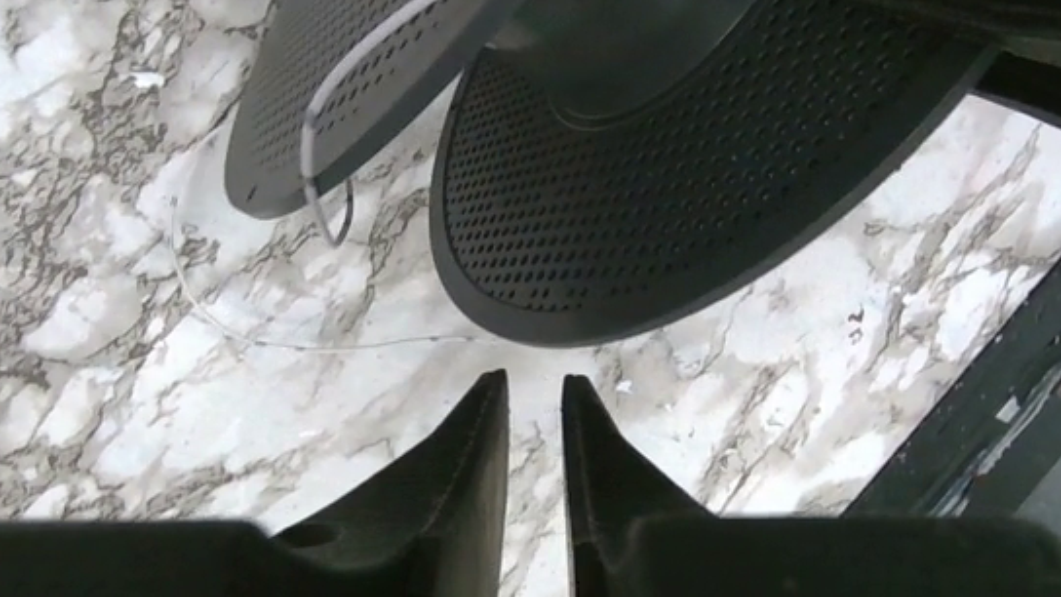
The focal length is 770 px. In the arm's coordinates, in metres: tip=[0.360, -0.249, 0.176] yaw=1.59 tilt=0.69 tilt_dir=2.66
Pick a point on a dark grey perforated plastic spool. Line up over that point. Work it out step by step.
Dark grey perforated plastic spool: pixel (574, 237)
Spot straight below the gripper: (466, 314)
Error right in the image ≈ 0.018 m
Error up in the image ≈ 0.024 m
Image right, in the arm's axes = (cos(yaw), sin(yaw)) = (cos(1.59), sin(1.59)) = (-0.019, 1.000)
Image up, in the arm's axes = (-sin(yaw), cos(yaw)) = (-1.000, -0.019)
Move = error right · image right + error up · image up = 0.018 · (-0.019, 1.000) + 0.024 · (-1.000, -0.019) = (-0.024, 0.018) m
New position = tip + move = (0.360, -0.249) + (-0.024, 0.018) = (0.336, -0.231) m
Distance to move = √((-0.024)² + 0.018²) = 0.030 m
Lined up before moving (within 0.02 m)? 0.030 ≥ 0.02, so no
